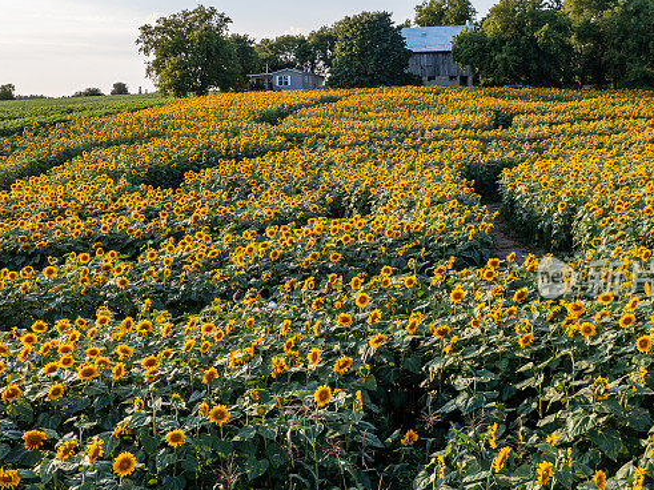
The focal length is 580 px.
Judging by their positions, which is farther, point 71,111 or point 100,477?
point 71,111

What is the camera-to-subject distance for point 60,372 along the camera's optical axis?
3.95m

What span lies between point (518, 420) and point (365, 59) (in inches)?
2032

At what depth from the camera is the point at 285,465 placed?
3.59 meters

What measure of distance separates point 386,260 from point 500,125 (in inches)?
732

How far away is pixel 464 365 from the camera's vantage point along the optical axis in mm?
4228

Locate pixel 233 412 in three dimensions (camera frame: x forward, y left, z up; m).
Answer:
(3.65, 0.60, -1.08)

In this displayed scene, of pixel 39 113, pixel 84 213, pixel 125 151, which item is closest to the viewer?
pixel 84 213

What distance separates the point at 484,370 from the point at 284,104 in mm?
27800

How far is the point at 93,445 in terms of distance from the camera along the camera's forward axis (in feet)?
10.2

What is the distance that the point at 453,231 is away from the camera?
7511 mm

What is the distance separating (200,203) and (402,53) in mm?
46855

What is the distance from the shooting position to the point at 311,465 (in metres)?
3.66

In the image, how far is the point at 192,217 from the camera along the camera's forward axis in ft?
29.1

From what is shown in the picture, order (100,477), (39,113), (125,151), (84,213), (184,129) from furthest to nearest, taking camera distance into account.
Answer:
(39,113), (184,129), (125,151), (84,213), (100,477)

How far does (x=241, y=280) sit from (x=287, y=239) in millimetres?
950

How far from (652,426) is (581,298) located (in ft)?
6.45

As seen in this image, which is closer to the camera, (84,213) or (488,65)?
(84,213)

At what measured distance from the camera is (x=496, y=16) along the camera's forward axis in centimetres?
4648

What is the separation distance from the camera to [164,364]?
13.2 feet

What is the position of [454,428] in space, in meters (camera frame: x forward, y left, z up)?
(3.59, -0.79, -1.14)

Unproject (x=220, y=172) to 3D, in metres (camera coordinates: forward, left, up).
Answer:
(12.90, 2.39, 1.60)

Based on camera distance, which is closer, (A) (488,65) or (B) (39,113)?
(B) (39,113)
